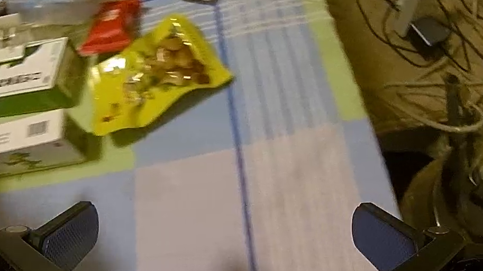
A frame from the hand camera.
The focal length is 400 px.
Of the yellow snack bag seen at (171, 62) and the red packet, the smaller one in real life is the red packet.
As the camera sees it, getting the yellow snack bag seen at (171, 62) to the red packet seen at (109, 33) takes a move of 5.8 centimetres left, 2.9 centimetres up and 2.5 centimetres forward.
